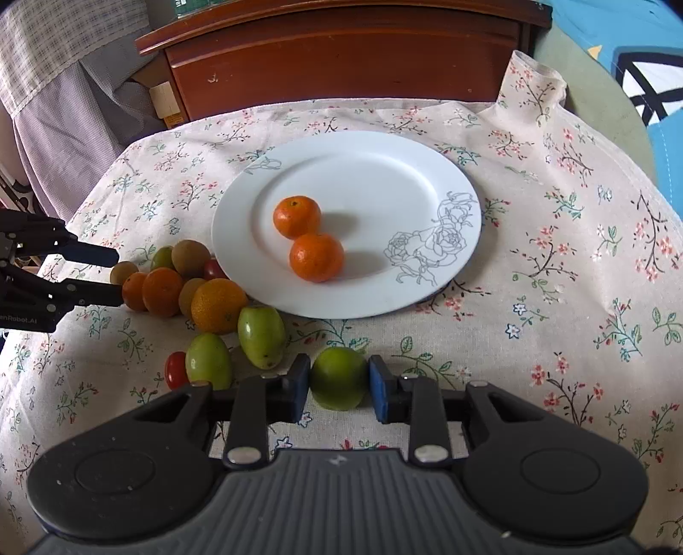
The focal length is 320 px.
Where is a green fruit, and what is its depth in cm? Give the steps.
Pixel: (261, 334)
Endpoints: (239, 338), (286, 337)
Span in pixels = √((286 - 239)² + (338 - 337)²) = 47 px
Physical span ≈ 2.6 cm
Depth = focal length · physical span / span in pixels = 320 · 2.6 / 47 = 17.7 cm
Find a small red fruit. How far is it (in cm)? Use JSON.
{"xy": [174, 370], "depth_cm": 16.5}
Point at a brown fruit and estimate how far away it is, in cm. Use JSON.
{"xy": [191, 255], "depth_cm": 20.9}
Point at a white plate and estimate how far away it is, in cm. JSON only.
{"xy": [401, 208], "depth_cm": 23.4}
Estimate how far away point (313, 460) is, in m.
0.055
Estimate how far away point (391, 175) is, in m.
0.258
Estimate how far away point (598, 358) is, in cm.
14.6
